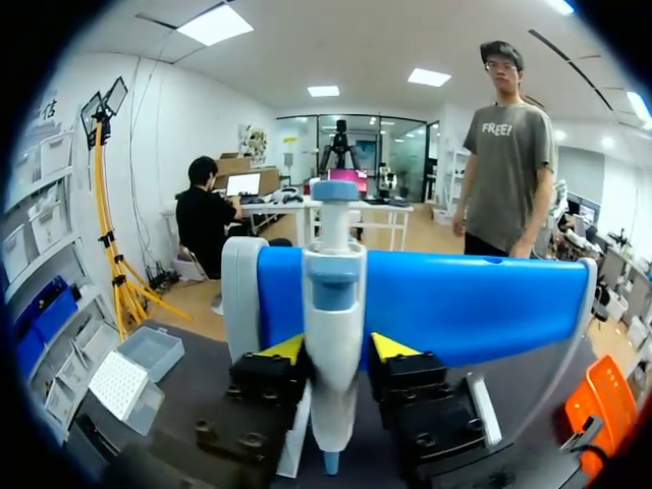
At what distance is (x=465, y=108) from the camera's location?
3074mm

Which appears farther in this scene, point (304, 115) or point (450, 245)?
point (304, 115)

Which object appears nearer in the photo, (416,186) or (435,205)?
(435,205)

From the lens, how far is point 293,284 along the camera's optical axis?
0.342 feet

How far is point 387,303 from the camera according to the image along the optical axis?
103 mm

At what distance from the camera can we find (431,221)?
3812mm

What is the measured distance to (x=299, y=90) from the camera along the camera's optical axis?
11.164 ft

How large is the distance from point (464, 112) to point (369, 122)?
2429 millimetres

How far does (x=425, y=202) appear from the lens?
17.034 feet

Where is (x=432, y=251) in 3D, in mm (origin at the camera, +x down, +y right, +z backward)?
(-47, 1245, -2631)

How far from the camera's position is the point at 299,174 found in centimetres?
539.3

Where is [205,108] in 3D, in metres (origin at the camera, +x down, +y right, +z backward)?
(-2.134, -1.916, -2.174)

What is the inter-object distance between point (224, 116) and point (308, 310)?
3.945 meters

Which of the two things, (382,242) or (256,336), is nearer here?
(256,336)

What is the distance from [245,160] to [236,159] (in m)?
0.282

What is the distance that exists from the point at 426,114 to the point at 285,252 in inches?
236.65

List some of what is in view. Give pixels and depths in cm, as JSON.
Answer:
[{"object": "white pipette", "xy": [335, 276], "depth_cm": 7.6}, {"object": "blue stand", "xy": [458, 307], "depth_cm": 10.1}]

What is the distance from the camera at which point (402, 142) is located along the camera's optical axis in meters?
4.843
